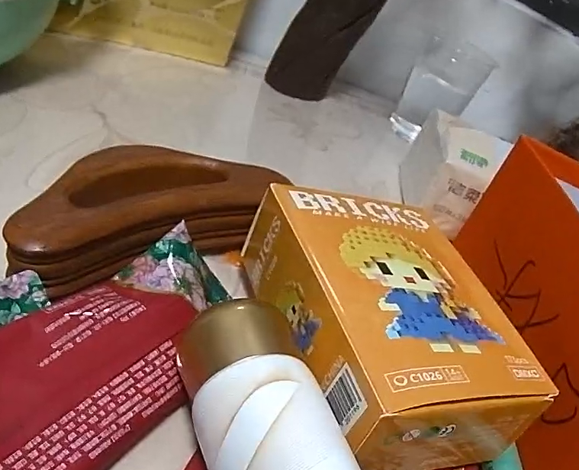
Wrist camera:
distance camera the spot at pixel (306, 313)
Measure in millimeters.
approx. 190 mm
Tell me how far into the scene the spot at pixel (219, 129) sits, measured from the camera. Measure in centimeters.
approx. 37.1 cm
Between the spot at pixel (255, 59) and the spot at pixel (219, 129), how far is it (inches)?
approx. 6.3 in
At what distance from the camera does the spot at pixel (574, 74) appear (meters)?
approx. 0.528 m
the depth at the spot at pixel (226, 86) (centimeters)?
approx. 43.4 cm
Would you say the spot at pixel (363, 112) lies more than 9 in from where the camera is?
yes
